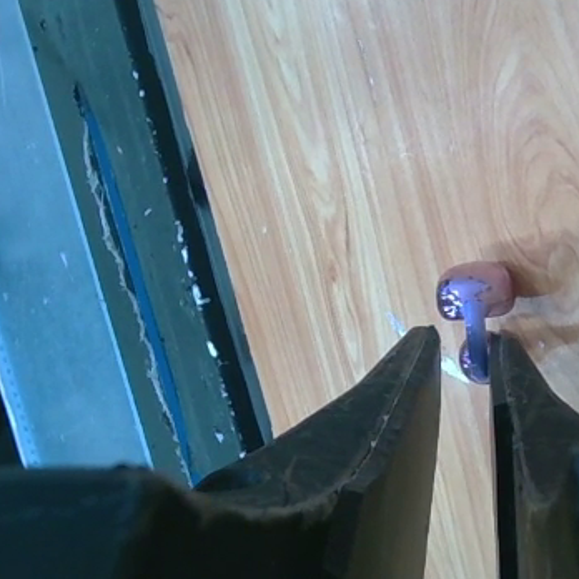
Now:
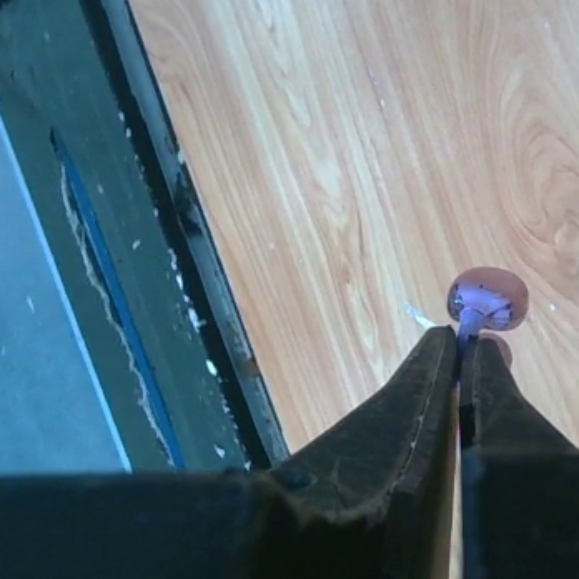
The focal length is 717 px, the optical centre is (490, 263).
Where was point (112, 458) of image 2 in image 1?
[129, 422]
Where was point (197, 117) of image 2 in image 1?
[198, 81]
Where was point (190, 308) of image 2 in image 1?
[194, 285]
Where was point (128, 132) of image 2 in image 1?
[142, 92]
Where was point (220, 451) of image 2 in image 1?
[218, 435]
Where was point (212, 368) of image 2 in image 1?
[212, 350]
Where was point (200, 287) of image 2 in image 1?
[207, 262]
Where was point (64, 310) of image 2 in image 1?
[89, 269]
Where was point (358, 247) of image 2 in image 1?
[345, 242]
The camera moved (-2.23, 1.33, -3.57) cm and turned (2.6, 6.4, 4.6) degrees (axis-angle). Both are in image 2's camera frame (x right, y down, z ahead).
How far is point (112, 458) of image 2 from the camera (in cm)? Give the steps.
In image 1: (129, 422)
Lens distortion: small
Corrected for the turn = (129, 422) rotated by (-2.6, -6.4, -4.6) degrees = (34, 502)
Parallax in x = 34 - 112 = -78 px
Pixels from centre = 34 - 490 = -456 px
Depth = (focal length × move right - pixels from centre × move ahead) / parallax = (717 × (-2.23) - (-456) × (-3.57)) / (-78) = (-1598.91 - 1627.92) / (-78) = -3226.83 / (-78) = 41.4 cm
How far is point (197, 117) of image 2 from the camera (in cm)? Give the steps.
In image 1: (198, 81)
Lens distortion: small
Corrected for the turn = (198, 81) rotated by (-2.6, -6.4, -4.6) degrees = (90, 135)
Parallax in x = 90 - 197 = -107 px
Pixels from centre = 90 - 490 = -400 px
Depth = (focal length × move right - pixels from centre × move ahead) / parallax = (717 × (-2.23) - (-400) × (-3.57)) / (-107) = (-1598.91 - 1428) / (-107) = -3026.91 / (-107) = 28.3 cm
